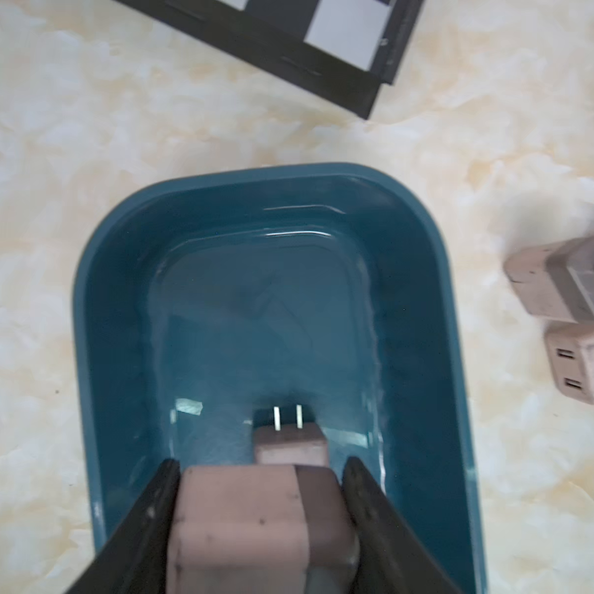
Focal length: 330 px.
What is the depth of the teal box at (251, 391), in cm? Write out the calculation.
Physical span ≈ 16.5 cm
Endpoints: (81, 407), (463, 373)
Span in the image = sqrt((463 - 81)^2 + (407 - 373)^2) = 384 px
Distance from the camera = focal length * physical span / span in the image = 330 * 16.5 / 384 = 14.2 cm
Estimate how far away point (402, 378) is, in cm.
19.0
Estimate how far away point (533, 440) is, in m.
0.216
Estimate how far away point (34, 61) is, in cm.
20.1
